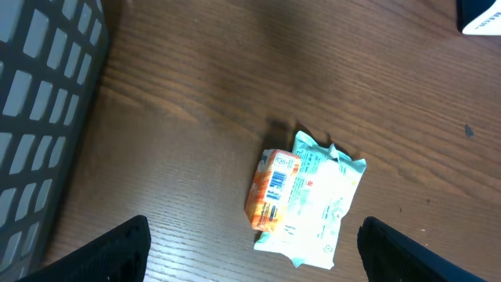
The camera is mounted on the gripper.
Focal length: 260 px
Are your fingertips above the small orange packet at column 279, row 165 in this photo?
no
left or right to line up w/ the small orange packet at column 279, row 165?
right
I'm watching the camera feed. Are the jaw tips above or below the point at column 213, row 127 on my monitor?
below
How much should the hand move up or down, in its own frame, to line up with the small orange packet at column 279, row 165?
4.9 cm down
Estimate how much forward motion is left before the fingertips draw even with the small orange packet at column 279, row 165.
12.7 cm
